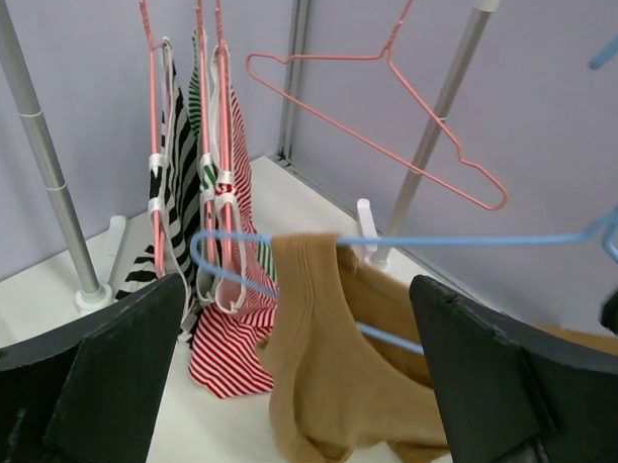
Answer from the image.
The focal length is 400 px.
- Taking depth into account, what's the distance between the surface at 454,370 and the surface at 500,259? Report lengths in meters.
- 0.733 m
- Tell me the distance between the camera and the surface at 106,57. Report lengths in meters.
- 0.574 m
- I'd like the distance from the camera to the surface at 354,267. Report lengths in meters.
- 0.221 m
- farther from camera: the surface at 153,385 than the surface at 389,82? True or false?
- False
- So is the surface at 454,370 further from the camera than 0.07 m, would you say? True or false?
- True
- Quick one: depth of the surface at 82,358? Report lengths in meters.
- 0.081 m
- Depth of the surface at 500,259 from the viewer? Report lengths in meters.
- 0.767 m
